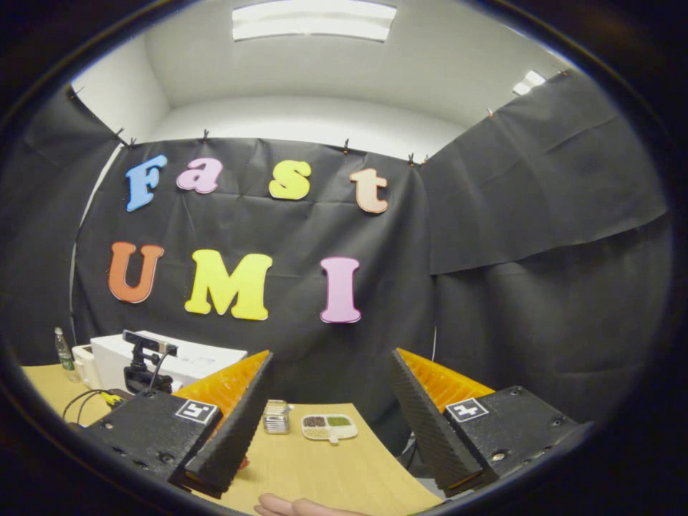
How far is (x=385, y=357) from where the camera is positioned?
0.90m

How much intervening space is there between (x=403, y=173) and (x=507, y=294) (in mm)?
947

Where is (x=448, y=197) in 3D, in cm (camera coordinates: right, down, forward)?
(52.5, -34.2, 103.2)

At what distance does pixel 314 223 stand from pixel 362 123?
1.49 m

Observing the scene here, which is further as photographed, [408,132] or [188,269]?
[408,132]

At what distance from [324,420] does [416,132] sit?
2.59m

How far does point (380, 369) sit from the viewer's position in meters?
0.88

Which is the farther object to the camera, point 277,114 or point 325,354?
point 277,114

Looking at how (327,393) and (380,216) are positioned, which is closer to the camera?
(327,393)

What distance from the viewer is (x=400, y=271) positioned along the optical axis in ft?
3.42

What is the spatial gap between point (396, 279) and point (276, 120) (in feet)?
5.78

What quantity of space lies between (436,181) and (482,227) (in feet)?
1.53

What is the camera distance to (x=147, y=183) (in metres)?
0.76

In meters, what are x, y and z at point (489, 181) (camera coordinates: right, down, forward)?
(0.621, -0.364, 0.783)

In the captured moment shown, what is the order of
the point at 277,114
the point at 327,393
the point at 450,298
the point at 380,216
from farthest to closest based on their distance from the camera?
the point at 277,114, the point at 380,216, the point at 450,298, the point at 327,393

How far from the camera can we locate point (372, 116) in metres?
1.88

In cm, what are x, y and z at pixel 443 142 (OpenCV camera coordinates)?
(108.1, -138.5, 199.1)

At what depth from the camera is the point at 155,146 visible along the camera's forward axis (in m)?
0.79

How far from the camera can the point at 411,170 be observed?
126.2 centimetres

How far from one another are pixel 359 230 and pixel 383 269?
0.23 metres

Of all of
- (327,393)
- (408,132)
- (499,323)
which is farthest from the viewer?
(408,132)

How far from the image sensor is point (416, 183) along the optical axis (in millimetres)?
1239

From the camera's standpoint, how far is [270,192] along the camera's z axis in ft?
3.29
